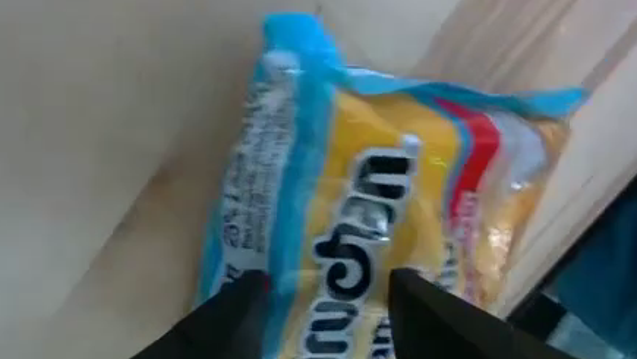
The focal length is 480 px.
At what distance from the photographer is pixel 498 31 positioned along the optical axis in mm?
143

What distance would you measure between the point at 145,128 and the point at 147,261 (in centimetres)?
3.5

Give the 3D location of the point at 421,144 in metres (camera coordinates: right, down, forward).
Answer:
(0.023, -0.008, 0.110)

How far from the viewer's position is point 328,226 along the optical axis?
104mm

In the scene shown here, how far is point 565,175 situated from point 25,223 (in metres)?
0.233

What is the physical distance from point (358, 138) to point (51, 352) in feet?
0.286

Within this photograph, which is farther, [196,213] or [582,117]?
[582,117]

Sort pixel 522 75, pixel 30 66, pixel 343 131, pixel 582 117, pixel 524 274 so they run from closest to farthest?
1. pixel 30 66
2. pixel 343 131
3. pixel 522 75
4. pixel 582 117
5. pixel 524 274

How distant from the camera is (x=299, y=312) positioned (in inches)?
4.14

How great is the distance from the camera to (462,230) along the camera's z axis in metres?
0.131

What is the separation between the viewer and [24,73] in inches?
3.01

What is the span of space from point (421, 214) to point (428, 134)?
19 mm

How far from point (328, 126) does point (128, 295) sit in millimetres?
64

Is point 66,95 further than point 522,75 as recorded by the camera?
No

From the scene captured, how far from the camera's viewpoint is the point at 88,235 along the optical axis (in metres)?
0.098

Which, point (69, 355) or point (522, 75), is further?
point (522, 75)

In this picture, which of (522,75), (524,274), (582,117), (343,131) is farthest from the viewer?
(524,274)

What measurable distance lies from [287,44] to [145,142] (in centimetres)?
3.5

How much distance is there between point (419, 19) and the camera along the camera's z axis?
0.122 metres

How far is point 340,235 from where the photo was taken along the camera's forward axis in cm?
10.6

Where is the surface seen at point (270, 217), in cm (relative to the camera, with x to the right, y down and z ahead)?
(-1.1, 0.8, 10.1)

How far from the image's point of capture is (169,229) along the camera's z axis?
4.36 inches

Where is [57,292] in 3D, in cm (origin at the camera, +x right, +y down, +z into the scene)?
(-5.8, 2.5, 9.9)
